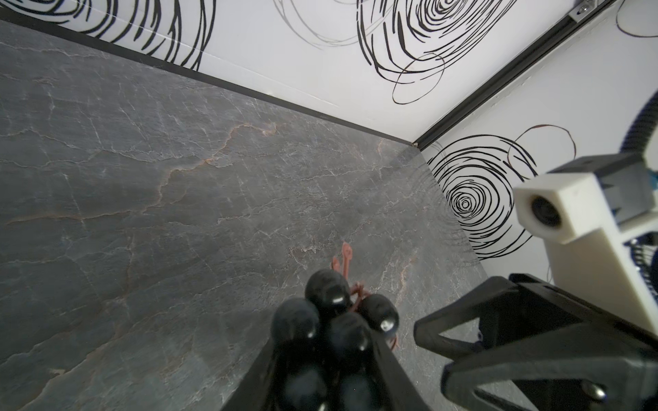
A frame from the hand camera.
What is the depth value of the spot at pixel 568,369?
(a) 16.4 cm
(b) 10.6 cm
b
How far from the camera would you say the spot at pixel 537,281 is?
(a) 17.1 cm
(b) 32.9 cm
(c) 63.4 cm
a
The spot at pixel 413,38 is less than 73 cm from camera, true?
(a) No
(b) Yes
b
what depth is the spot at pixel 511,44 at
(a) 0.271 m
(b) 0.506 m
b
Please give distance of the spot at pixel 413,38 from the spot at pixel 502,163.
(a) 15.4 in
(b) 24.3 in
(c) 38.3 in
a
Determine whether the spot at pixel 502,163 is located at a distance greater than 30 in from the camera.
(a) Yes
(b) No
b
